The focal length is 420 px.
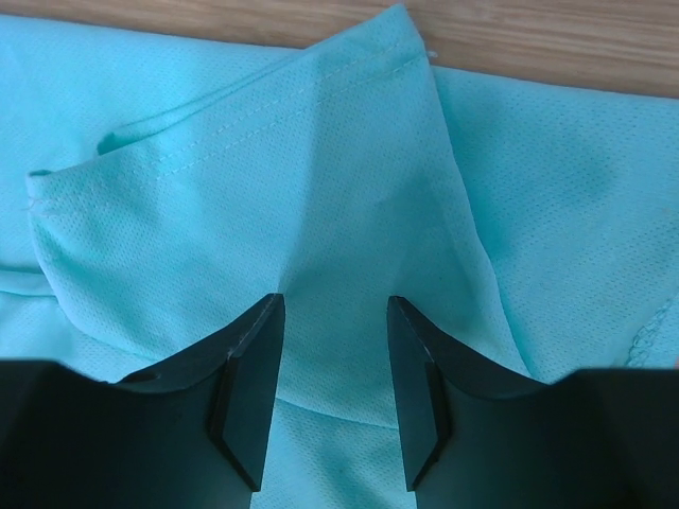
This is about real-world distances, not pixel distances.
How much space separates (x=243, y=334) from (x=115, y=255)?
82 mm

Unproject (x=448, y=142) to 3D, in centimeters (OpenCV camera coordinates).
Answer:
(3.4, -3.5, 13.0)

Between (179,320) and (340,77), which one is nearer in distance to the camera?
(340,77)

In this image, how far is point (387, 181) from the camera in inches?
5.37

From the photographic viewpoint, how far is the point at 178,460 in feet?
0.199

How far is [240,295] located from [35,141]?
0.107 metres

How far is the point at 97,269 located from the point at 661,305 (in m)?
0.193

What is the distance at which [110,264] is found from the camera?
15.4cm

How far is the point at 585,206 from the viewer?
12.6 centimetres

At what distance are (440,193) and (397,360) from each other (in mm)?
54

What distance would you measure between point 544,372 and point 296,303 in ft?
0.286

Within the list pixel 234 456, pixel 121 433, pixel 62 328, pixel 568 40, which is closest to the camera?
pixel 121 433

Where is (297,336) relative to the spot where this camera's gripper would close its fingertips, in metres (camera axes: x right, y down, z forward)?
(-0.013, 0.012, 0.000)

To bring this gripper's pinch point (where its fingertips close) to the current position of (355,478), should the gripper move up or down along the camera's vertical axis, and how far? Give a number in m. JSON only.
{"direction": "down", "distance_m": 0.065}

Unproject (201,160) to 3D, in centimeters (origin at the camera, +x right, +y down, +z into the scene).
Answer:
(-4.9, -3.3, 14.6)

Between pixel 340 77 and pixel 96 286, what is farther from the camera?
pixel 96 286

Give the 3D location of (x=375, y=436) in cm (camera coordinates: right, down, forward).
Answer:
(1.2, 6.7, 15.1)

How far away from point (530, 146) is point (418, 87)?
0.129 ft

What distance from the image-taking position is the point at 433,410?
7.5cm

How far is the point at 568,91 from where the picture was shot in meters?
0.123

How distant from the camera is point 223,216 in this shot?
14.8 cm

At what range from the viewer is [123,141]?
0.153 metres

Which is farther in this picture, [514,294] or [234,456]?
[514,294]

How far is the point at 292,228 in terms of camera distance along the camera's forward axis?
0.144m

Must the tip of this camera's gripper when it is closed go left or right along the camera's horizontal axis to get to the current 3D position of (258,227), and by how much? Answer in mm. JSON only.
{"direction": "left", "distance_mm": 26}

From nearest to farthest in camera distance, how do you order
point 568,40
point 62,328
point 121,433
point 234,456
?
point 121,433 → point 234,456 → point 568,40 → point 62,328

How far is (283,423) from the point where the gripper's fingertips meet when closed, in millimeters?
50
